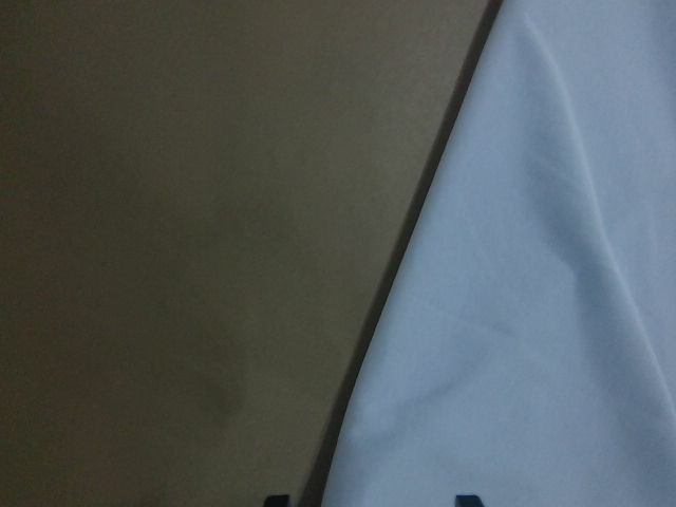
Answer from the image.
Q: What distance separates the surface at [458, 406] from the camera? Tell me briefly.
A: From the lens, the surface at [458, 406] is about 231 millimetres away.
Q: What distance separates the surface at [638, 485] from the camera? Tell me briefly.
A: From the lens, the surface at [638, 485] is about 285 millimetres away.
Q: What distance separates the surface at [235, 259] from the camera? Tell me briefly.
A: From the lens, the surface at [235, 259] is about 191 millimetres away.
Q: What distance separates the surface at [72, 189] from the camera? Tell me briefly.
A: From the lens, the surface at [72, 189] is about 169 millimetres away.
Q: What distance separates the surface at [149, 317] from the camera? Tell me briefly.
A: From the lens, the surface at [149, 317] is about 178 millimetres away.
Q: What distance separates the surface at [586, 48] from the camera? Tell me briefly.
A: From the lens, the surface at [586, 48] is about 273 millimetres away.
